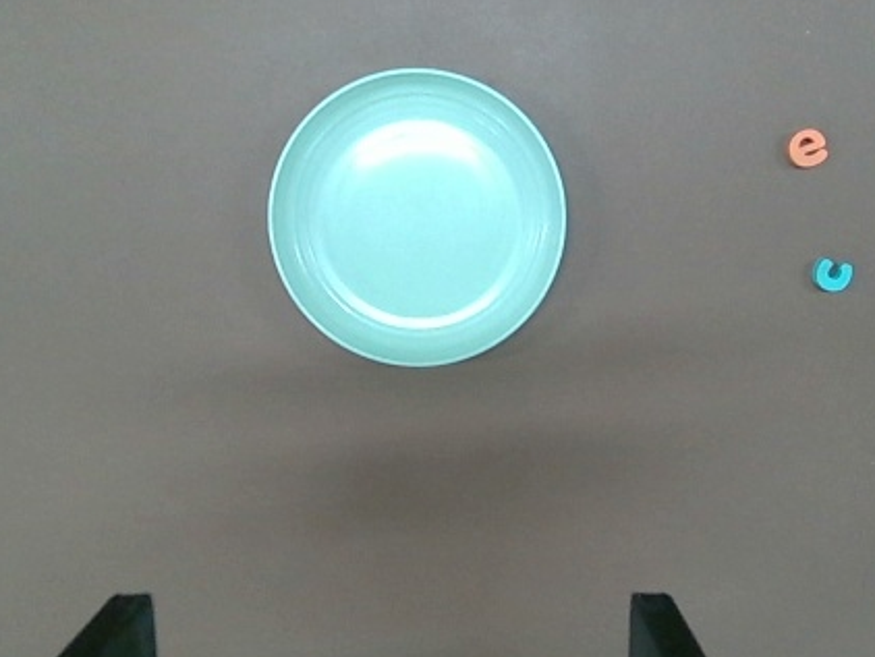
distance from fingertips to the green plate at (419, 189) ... 16.1 inches
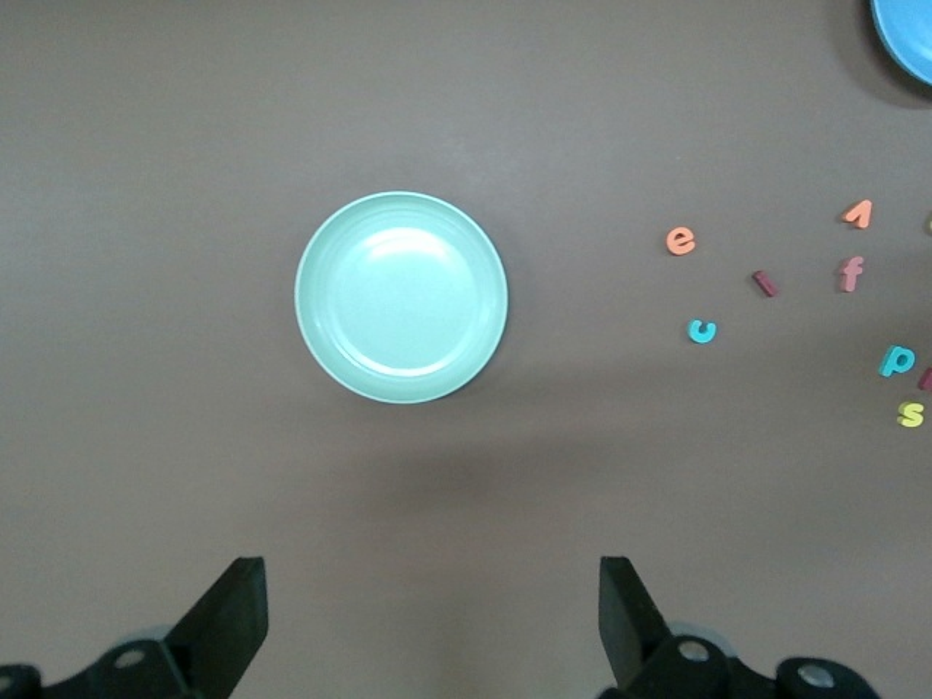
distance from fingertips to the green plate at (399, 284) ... 15.8 inches
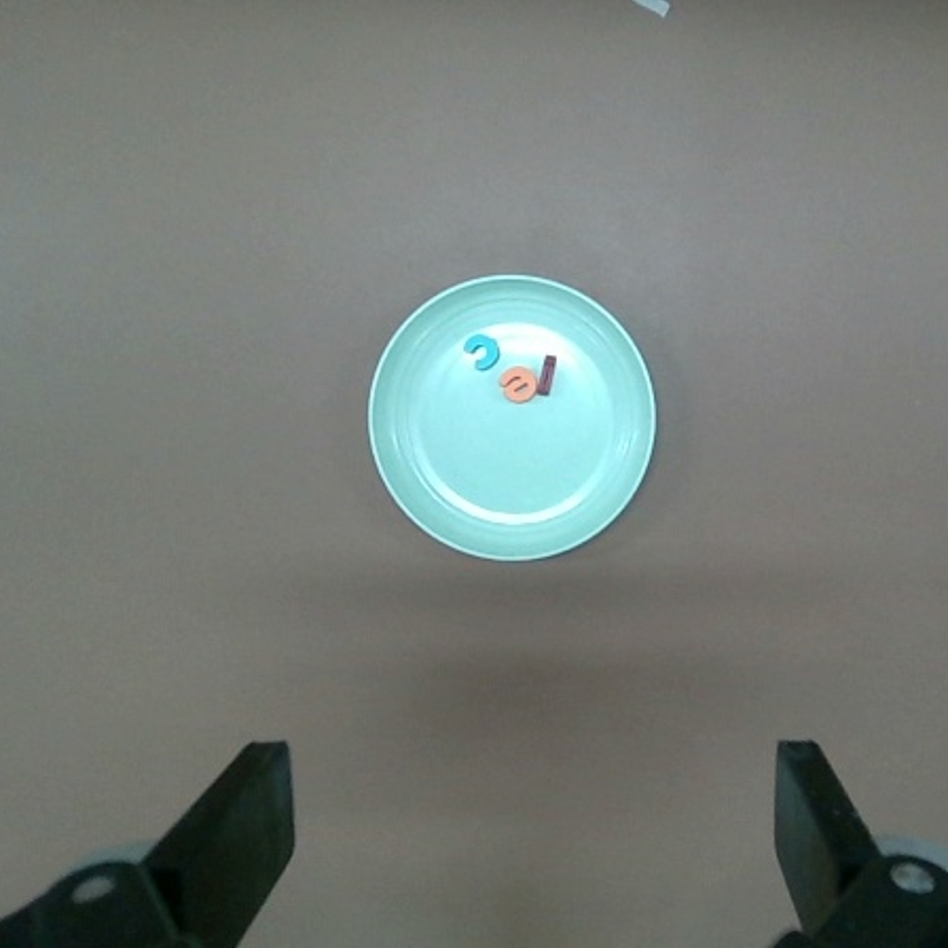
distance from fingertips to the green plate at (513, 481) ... 16.8 inches
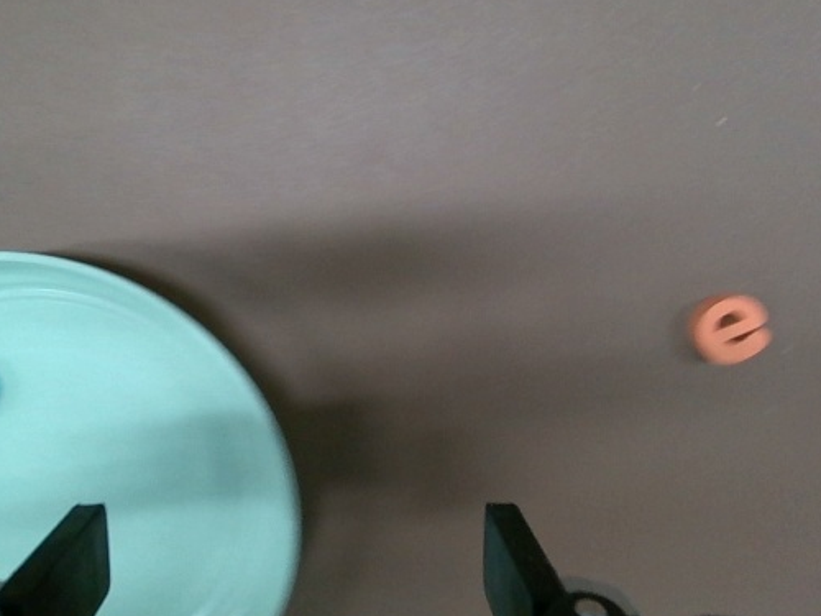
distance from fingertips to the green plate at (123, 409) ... 4.1 inches
